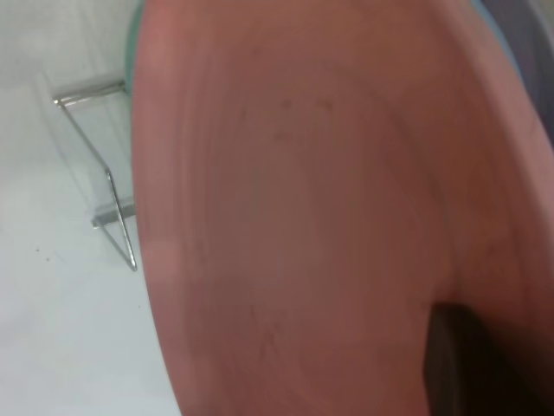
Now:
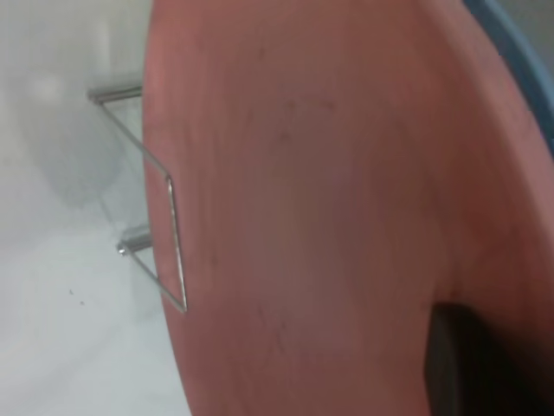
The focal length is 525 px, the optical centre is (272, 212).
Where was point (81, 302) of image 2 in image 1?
[44, 261]
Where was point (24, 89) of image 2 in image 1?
out of view
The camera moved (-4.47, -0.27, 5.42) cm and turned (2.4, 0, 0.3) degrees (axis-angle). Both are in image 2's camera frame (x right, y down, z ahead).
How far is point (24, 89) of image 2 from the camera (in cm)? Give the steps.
In image 1: out of view, so can't triangulate
Depth ≈ 25.6 cm
